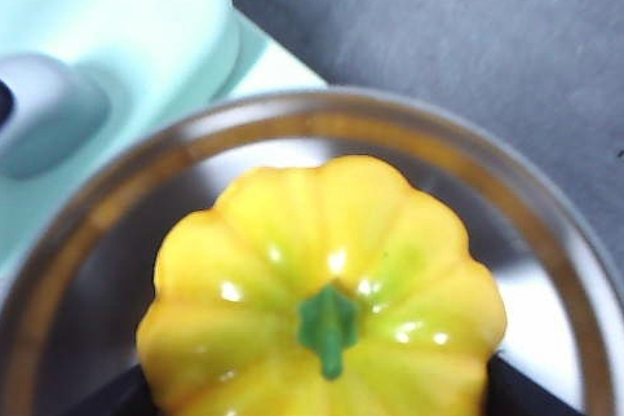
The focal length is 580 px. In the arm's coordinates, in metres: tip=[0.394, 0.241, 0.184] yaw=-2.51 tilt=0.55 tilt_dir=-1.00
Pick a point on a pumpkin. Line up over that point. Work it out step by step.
Pumpkin: pixel (324, 343)
Where the gripper would land: (321, 377)
Gap right in the picture: about -0.001 m
Gap up in the picture: about 0.007 m
Picture right, in the arm's axes = (cos(yaw), sin(yaw)) = (cos(-2.51), sin(-2.51)) = (-0.807, -0.590)
Picture up, in the arm's axes = (-sin(yaw), cos(yaw)) = (0.590, -0.807)
Move = gap right * picture right + gap up * picture up = -0.001 * (-0.807, -0.590) + 0.007 * (0.590, -0.807) = (0.005, -0.005) m
Goal = tip + move = (0.394, 0.241) + (0.005, -0.005) = (0.399, 0.236) m
Distance to move = sqrt(0.005^2 + (-0.005)^2) = 0.007 m
Lined up before moving (within 0.02 m)? 0.007 < 0.02, so yes
